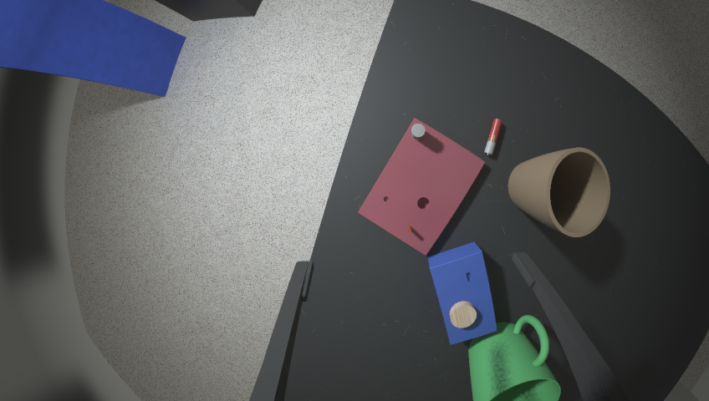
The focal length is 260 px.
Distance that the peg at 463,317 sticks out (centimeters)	1.1
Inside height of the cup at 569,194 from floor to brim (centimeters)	11.1
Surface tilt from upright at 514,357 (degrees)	3
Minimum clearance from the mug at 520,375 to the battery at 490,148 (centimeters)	19.9
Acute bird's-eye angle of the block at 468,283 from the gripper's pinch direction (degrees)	71
